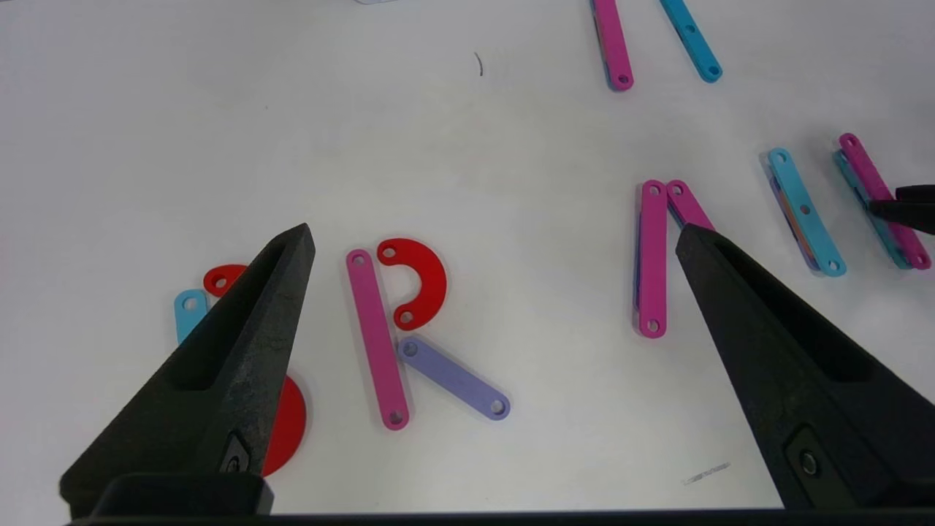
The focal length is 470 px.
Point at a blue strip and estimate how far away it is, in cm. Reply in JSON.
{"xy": [829, 260], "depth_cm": 37.6}
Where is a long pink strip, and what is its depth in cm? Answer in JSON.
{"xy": [654, 188], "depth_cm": 38.8}
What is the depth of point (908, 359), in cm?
36.8
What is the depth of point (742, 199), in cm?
40.1
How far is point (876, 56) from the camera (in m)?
0.477
